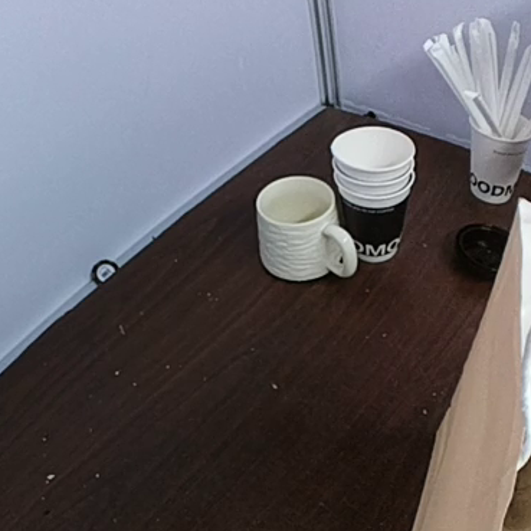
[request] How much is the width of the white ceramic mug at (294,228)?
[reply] 3.6 in.
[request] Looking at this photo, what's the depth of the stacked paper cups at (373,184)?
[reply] 17.8 in.
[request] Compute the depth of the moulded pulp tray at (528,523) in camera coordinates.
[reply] 11.8 in.
